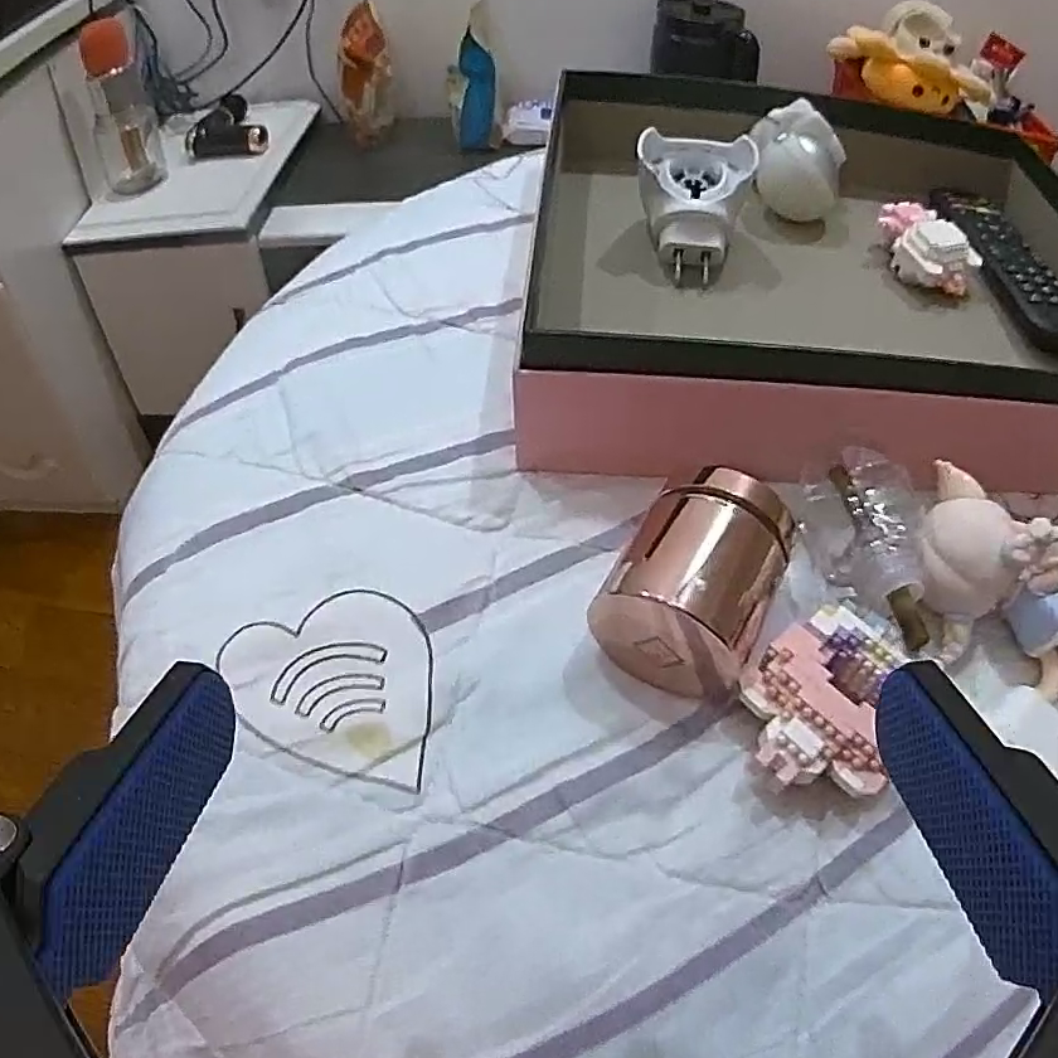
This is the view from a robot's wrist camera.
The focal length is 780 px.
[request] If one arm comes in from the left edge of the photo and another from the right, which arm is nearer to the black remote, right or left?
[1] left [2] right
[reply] [2] right
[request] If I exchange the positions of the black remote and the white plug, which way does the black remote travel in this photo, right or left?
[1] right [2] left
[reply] [2] left
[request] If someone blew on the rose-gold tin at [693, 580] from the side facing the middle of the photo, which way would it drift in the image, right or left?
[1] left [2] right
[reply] [2] right
